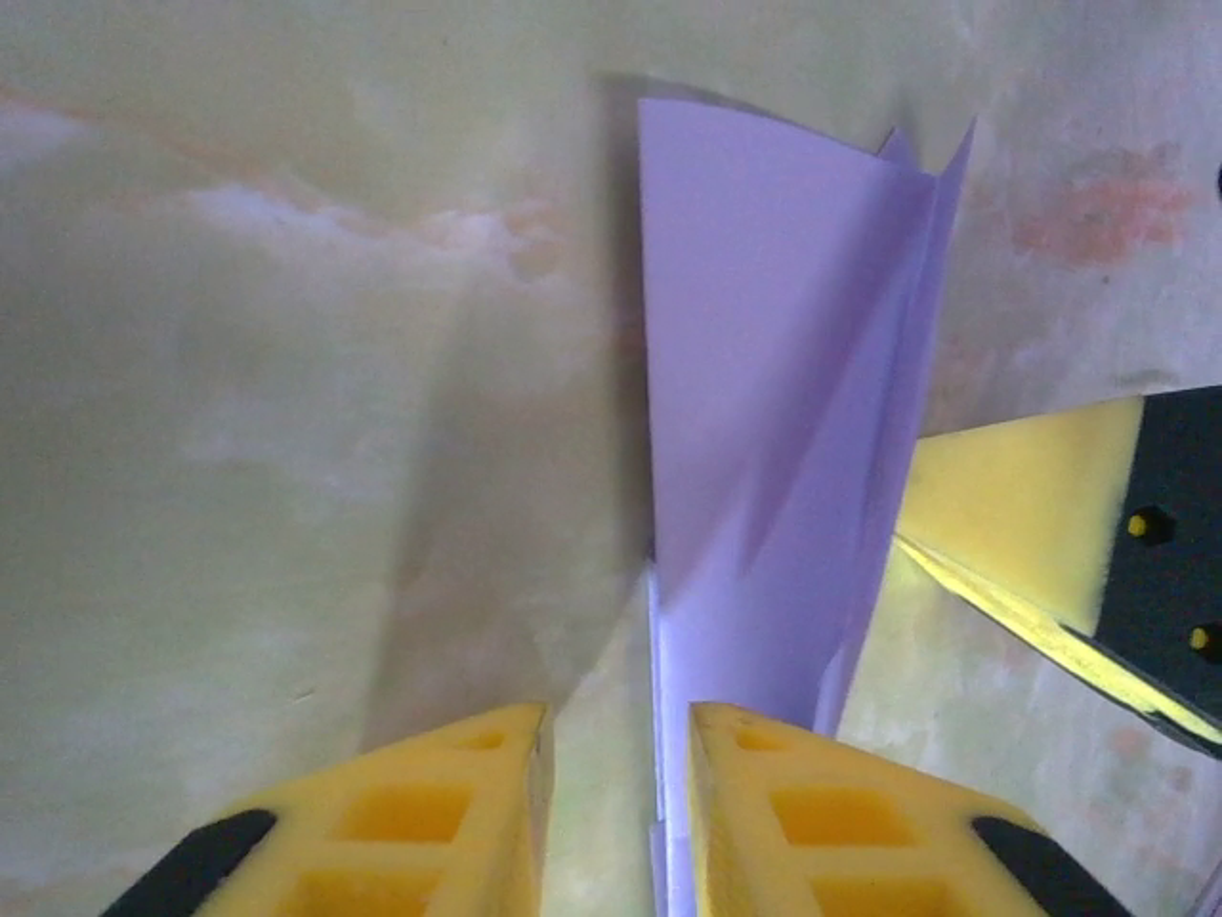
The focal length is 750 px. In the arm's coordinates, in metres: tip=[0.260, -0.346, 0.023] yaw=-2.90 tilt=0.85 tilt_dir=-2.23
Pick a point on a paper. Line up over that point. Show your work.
Paper: pixel (795, 247)
Going straight down, the gripper lands at: (578, 676)
Error right in the picture ≈ 0.035 m
Error up in the picture ≈ 0.061 m
Picture right, in the arm's axes = (cos(yaw), sin(yaw)) = (cos(-2.90), sin(-2.90)) = (-0.971, -0.239)
Picture up, in the arm's axes = (-sin(yaw), cos(yaw)) = (0.239, -0.971)
Move = error right * picture right + error up * picture up = 0.035 * (-0.971, -0.239) + 0.061 * (0.239, -0.971) = (-0.019, -0.068) m
Target = tip + move = (0.260, -0.346) + (-0.019, -0.068) = (0.241, -0.414) m
Length of the move = sqrt((-0.019)^2 + (-0.068)^2) = 0.071 m
Lined up already (within 0.02 m)? 0.071 >= 0.02, so no
